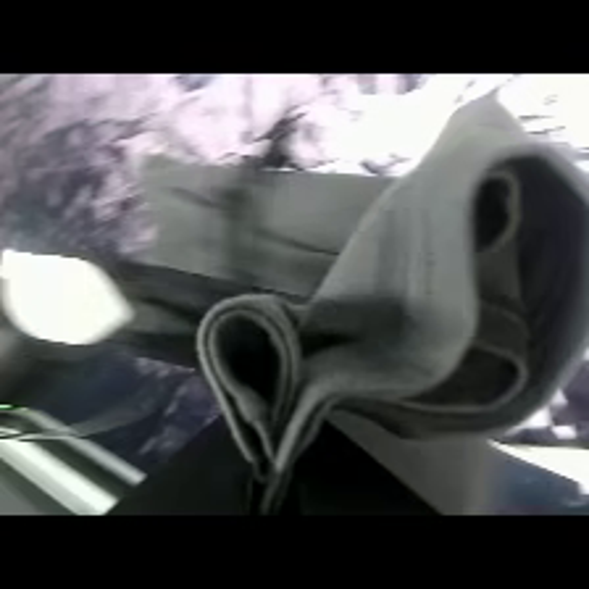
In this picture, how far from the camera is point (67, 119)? Somewhere near 77.4 cm.
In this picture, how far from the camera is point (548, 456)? Somewhere near 39.8 cm.
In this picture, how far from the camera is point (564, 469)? Somewhere near 39.1 cm.
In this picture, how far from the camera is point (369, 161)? Somewhere near 47.7 cm.
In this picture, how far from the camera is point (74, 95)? Somewhere near 76.7 cm.
